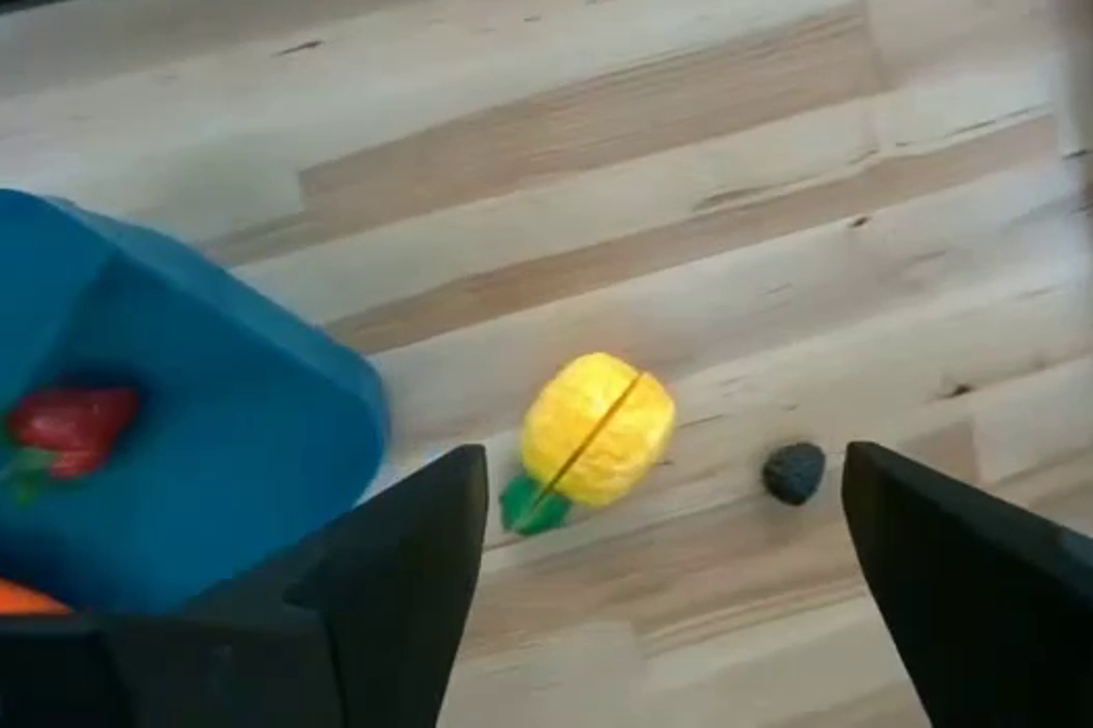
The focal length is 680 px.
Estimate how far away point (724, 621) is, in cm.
29.6
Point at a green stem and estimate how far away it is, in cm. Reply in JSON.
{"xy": [32, 459], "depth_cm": 21.1}
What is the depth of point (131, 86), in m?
0.227
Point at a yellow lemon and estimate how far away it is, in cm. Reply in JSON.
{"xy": [596, 432], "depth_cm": 22.6}
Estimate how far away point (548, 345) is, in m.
0.265
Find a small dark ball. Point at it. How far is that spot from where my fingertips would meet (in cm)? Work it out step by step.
Where the fingertips would meet: pixel (675, 470), depth ≈ 10.9 cm
Small dark ball: pixel (795, 473), depth ≈ 26.9 cm
Forward = object depth - fingertip depth = 26.9 - 10.9 = 16.0 cm
Right of the fingertips ≈ 6.3 cm
Down from the fingertips ≈ 2.9 cm
Total distance = sqrt(forward^2 + right^2 + down^2) = sqrt(16.0^2 + 6.3^2 + 2.9^2) = 17.4 cm
